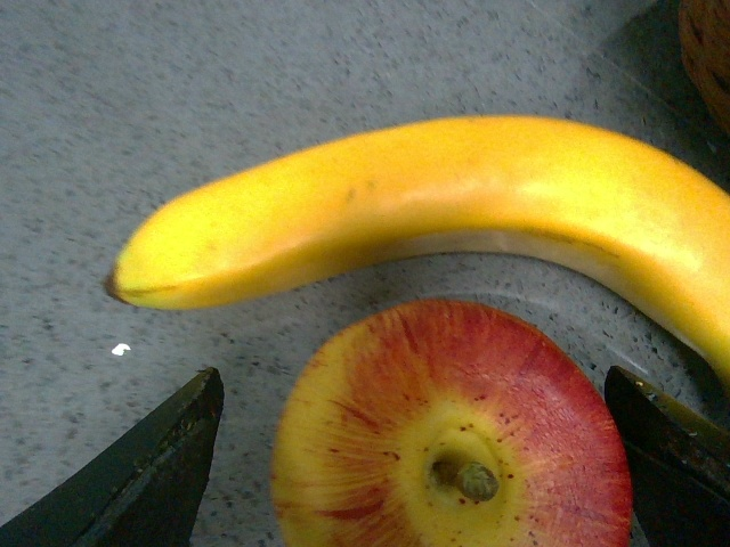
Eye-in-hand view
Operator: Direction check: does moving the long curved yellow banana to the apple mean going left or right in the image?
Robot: left
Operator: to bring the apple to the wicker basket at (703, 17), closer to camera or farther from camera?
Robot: farther
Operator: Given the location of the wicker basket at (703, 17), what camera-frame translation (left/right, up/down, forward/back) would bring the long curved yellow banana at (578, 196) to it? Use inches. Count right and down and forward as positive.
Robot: [2.1, -2.5, 1.2]
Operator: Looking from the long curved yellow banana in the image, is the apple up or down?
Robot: down
